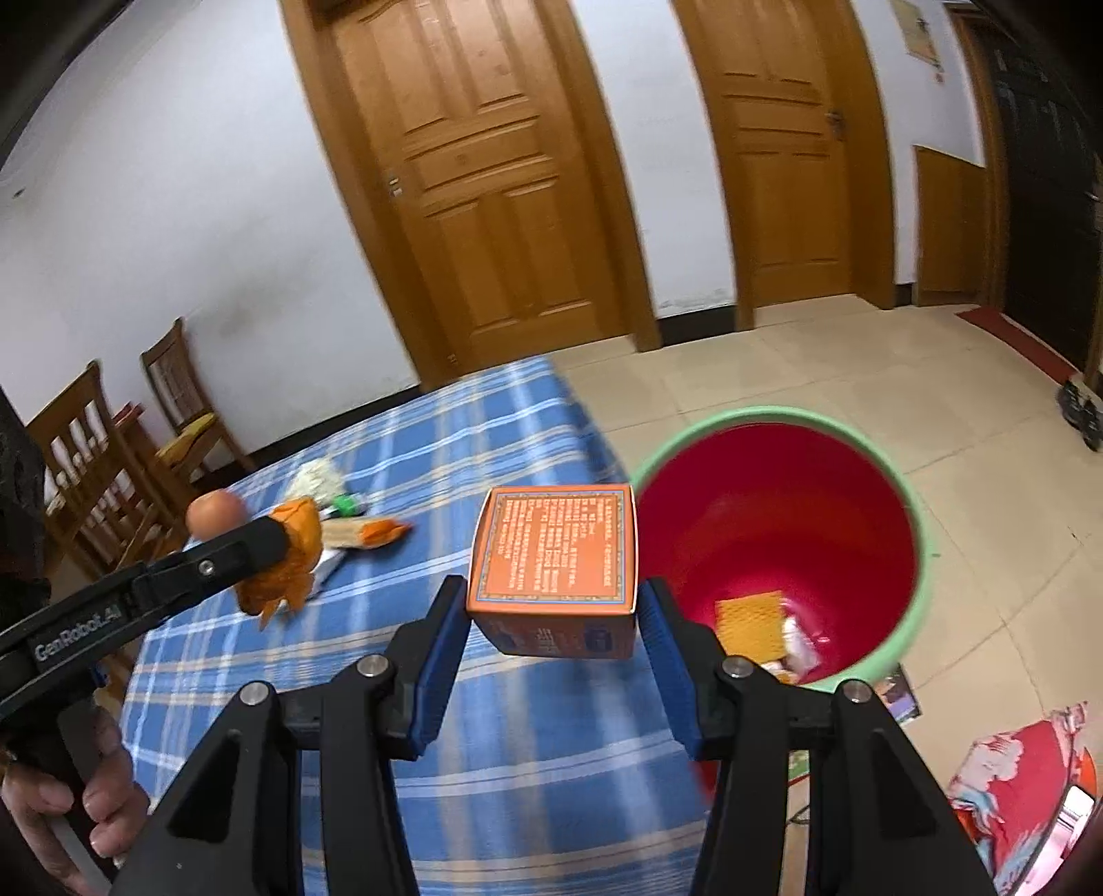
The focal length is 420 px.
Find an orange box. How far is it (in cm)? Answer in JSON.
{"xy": [555, 562], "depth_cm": 11.5}
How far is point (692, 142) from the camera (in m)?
1.09
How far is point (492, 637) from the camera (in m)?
0.12
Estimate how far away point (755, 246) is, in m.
1.54
